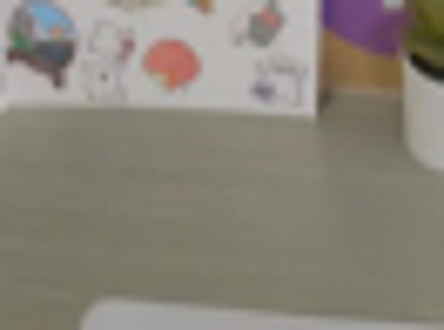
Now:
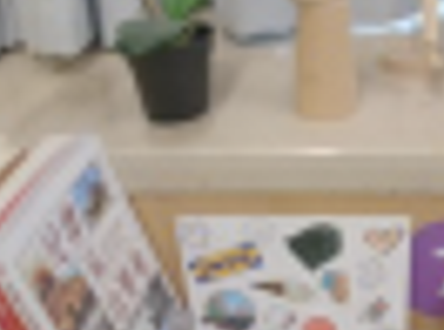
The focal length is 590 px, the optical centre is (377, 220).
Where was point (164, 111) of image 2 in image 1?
out of view
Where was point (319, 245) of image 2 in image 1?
out of view
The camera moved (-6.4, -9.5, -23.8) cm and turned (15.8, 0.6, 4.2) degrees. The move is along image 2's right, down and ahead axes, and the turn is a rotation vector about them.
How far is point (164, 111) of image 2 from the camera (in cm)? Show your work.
In image 1: out of view, so can't triangulate
Depth ≈ 50.1 cm
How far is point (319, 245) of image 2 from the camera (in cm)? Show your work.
In image 1: out of view, so can't triangulate
Depth ≈ 51.3 cm
